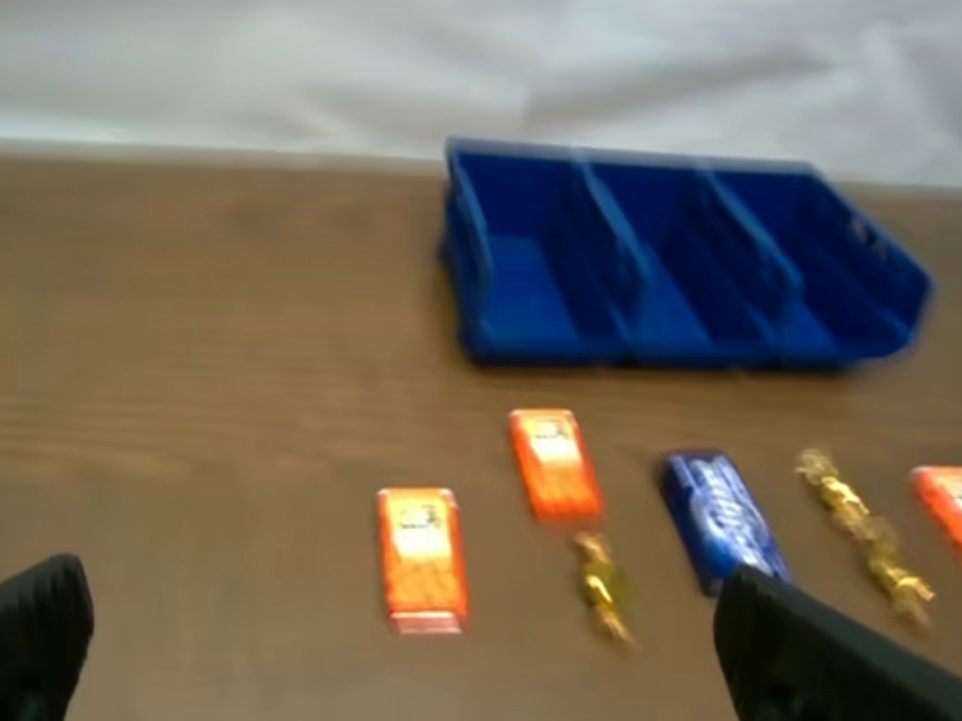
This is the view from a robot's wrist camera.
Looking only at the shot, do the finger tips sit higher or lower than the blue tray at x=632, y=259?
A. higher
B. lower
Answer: B. lower
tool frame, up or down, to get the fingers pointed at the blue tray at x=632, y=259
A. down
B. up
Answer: A. down
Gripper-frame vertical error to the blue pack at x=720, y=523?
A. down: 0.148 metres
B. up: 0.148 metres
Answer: A. down: 0.148 metres
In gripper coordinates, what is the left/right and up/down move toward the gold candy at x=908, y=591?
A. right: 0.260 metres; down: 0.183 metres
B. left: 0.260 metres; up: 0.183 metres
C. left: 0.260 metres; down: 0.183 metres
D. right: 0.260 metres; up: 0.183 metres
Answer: A. right: 0.260 metres; down: 0.183 metres
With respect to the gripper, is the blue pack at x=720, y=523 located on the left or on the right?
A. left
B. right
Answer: B. right
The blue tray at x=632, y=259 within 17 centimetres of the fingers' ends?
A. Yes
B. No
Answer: B. No
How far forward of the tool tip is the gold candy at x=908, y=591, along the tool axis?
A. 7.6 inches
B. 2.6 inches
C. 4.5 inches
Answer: A. 7.6 inches
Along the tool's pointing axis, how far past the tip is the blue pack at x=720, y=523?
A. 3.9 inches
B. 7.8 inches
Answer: B. 7.8 inches
